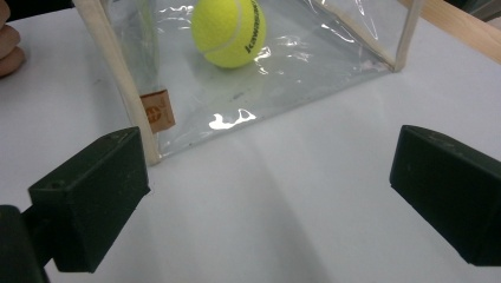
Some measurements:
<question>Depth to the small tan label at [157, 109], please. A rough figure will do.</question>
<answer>0.17 metres</answer>
